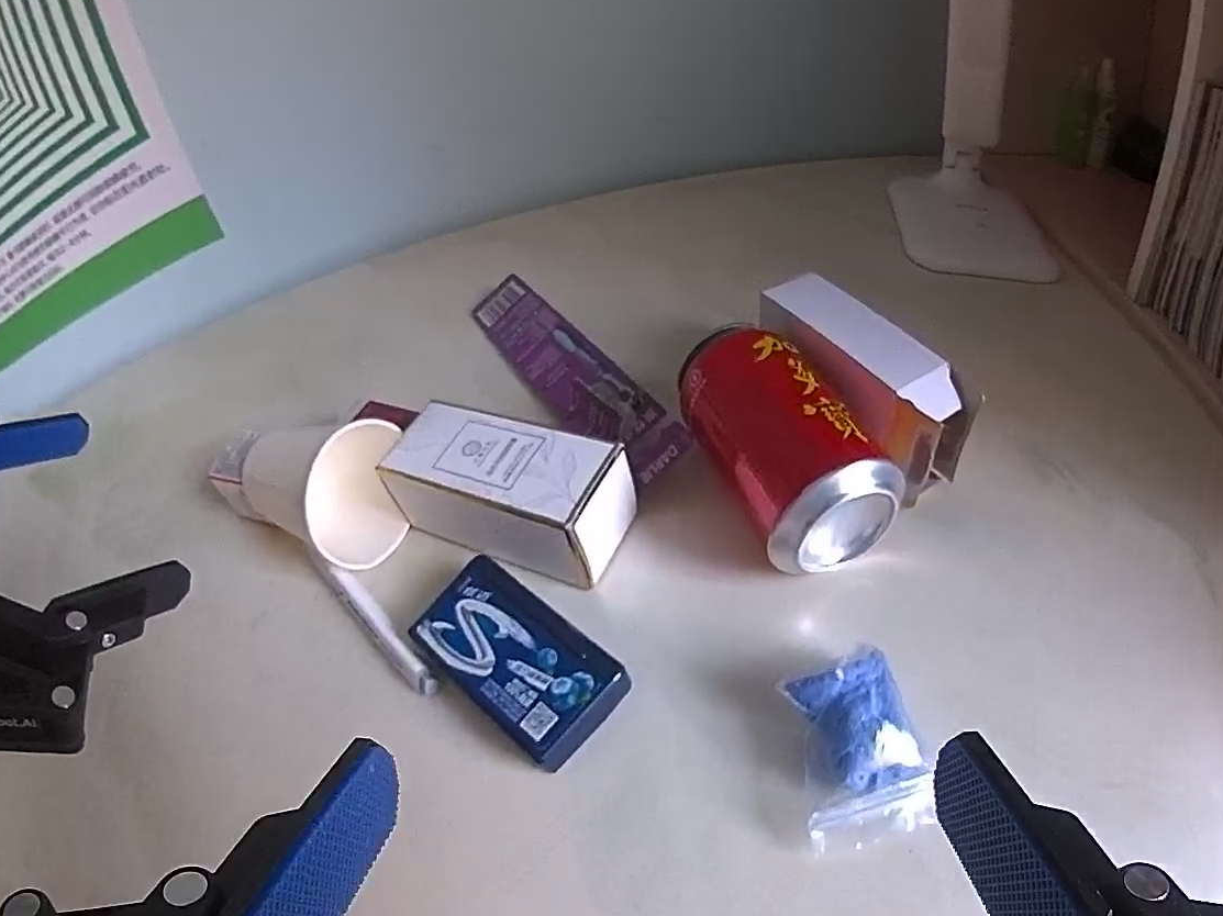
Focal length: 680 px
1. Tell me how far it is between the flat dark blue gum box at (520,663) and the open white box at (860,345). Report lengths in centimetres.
20.1 centimetres
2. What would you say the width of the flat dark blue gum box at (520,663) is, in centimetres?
4.9 centimetres
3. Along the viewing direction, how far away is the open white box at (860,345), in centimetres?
28.3 centimetres
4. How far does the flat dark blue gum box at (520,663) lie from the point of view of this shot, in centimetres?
25.9 centimetres
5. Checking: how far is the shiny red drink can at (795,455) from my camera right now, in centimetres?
25.0 centimetres
